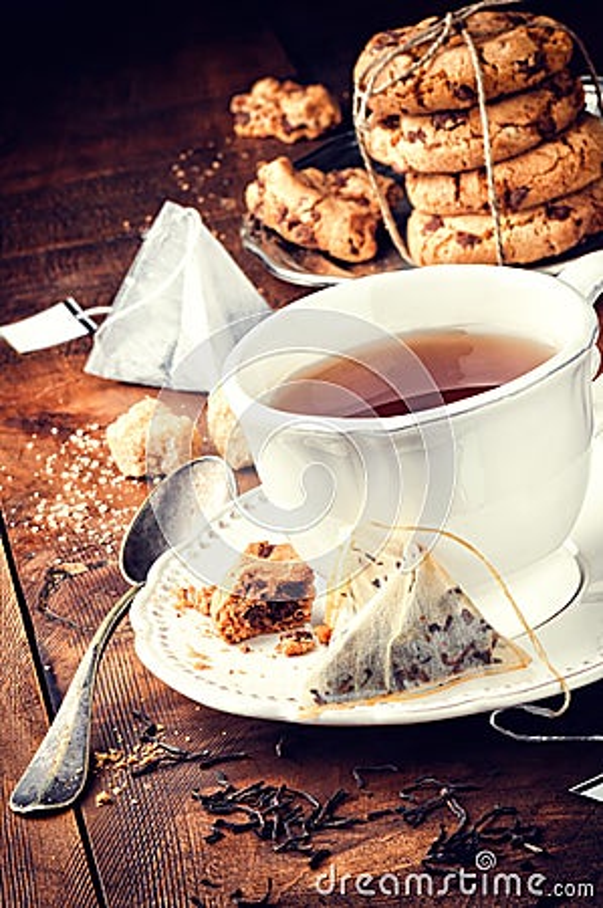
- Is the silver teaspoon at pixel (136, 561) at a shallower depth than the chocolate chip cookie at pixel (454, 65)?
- yes
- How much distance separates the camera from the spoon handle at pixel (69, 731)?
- The depth is 66.7 cm.
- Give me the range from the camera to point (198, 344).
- Looks like 85.1 cm.
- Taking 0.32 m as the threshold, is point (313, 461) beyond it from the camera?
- yes
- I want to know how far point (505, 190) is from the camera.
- The depth is 85.0 cm.
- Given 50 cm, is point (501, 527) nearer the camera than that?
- no
